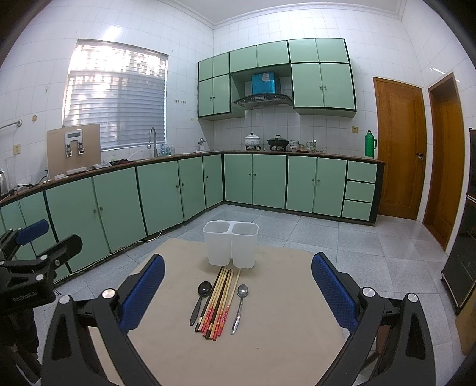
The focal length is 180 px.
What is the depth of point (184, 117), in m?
2.454
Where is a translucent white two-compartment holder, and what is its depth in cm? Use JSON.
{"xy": [228, 240], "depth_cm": 48.7}
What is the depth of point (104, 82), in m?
1.263
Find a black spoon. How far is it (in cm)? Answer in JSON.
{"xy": [205, 286], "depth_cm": 42.2}
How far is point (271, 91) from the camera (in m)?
2.167
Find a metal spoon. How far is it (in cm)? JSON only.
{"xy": [242, 291], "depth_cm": 42.3}
